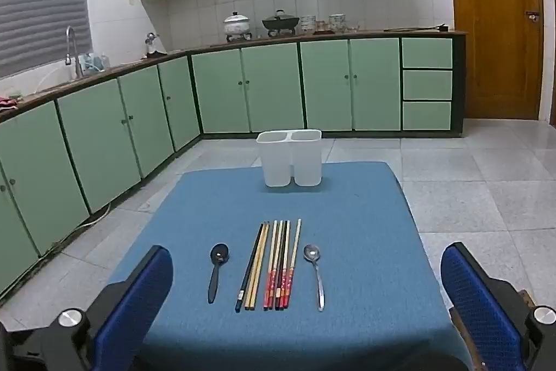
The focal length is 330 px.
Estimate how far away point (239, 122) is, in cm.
273.0
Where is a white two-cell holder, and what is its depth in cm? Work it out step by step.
Pixel: (295, 149)
Edges: (260, 158), (321, 157)
Size in the image = sqrt((321 - 260)^2 + (158 - 157)^2) = 61 px
True size: about 14.5 cm
Distance = focal length * true size / size in the image = 330 * 14.5 / 61 = 78.4 cm
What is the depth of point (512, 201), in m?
1.503
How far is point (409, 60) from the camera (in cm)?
223.0
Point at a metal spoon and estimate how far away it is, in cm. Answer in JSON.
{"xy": [311, 252], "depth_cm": 57.7}
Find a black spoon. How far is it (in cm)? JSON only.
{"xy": [220, 250], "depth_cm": 58.4}
